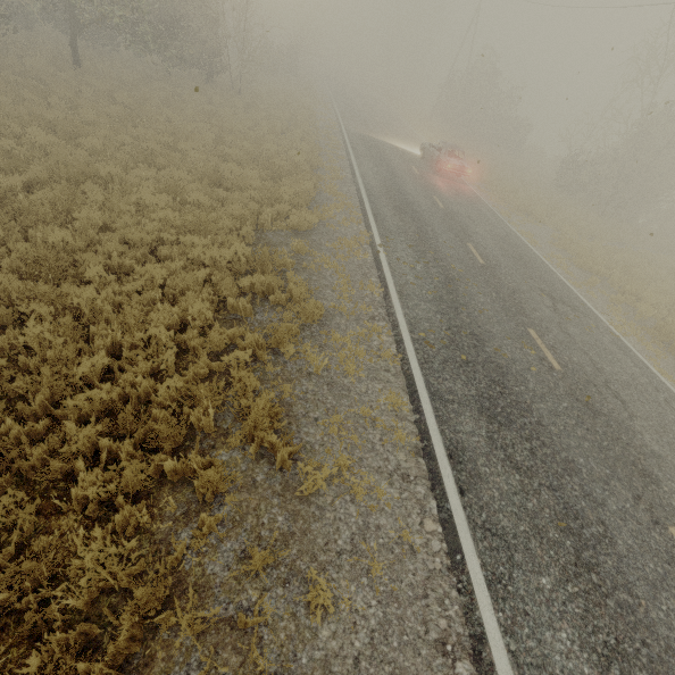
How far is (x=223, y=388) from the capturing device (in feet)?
19.4

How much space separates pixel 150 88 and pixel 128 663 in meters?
24.3

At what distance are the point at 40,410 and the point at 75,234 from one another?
4238 millimetres

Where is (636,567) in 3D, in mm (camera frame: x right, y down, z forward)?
(4121, 3178, 5041)

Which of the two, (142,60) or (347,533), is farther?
(142,60)

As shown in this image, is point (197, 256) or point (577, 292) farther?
point (577, 292)

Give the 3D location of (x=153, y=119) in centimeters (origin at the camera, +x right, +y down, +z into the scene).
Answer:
(-775, -915, 1533)

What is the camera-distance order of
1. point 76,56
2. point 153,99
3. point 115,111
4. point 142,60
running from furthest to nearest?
point 142,60 → point 76,56 → point 153,99 → point 115,111

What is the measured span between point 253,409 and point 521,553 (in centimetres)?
405

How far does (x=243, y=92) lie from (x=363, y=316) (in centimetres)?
2355

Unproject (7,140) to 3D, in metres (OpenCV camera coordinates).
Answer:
(-8.83, -5.26, 9.64)

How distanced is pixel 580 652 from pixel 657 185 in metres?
26.9

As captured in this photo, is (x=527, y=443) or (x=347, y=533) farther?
(x=527, y=443)

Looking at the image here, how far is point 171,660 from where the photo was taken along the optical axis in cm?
331

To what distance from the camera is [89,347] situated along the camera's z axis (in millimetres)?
5883

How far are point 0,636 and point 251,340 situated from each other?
4.47 meters

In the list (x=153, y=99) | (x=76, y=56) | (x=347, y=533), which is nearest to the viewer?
(x=347, y=533)

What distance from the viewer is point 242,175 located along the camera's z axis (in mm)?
13285

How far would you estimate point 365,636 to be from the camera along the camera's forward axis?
3.83 meters

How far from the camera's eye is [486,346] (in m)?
8.43

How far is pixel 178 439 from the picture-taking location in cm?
492

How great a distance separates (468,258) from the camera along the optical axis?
12.3 metres
